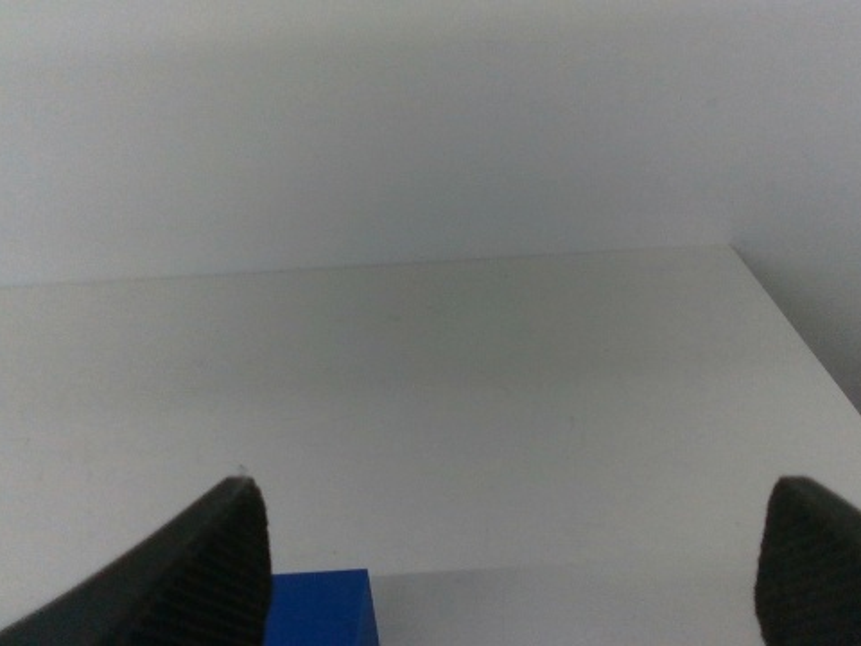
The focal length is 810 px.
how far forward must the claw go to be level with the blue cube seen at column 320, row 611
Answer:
12.3 centimetres
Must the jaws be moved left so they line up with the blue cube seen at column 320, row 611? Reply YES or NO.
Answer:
YES
